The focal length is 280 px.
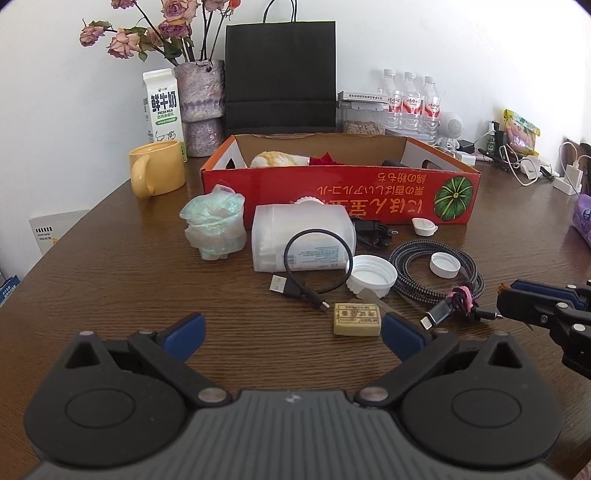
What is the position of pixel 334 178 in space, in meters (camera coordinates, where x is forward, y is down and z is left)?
(0.269, -0.068, -0.040)

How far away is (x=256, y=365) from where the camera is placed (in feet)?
0.518

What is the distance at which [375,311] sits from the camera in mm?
177

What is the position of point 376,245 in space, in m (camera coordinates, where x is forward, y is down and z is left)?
(0.255, -0.001, -0.079)

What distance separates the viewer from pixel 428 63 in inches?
23.23

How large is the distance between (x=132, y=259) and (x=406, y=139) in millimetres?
485

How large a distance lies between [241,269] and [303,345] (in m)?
0.097

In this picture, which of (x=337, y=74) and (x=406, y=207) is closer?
(x=406, y=207)

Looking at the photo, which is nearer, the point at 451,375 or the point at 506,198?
the point at 451,375

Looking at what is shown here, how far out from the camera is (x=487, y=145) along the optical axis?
0.692 m

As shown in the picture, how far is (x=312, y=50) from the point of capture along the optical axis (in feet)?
1.646

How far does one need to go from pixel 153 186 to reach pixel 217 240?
249 millimetres

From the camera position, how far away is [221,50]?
1.825ft

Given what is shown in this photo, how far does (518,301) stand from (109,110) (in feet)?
3.168

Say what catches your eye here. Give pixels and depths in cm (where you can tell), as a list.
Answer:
- yellow mug (157,168): 38.6 cm
- white lid (371,278): 19.9 cm
- small cap (445,264): 22.4 cm
- black USB cable (314,266)
- red cardboard box (343,192): 27.8 cm
- crumpled plastic bag (214,225): 22.6 cm

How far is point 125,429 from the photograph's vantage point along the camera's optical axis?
40 mm

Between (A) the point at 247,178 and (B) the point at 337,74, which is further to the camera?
(B) the point at 337,74

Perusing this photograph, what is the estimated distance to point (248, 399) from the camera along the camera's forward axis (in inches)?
2.22
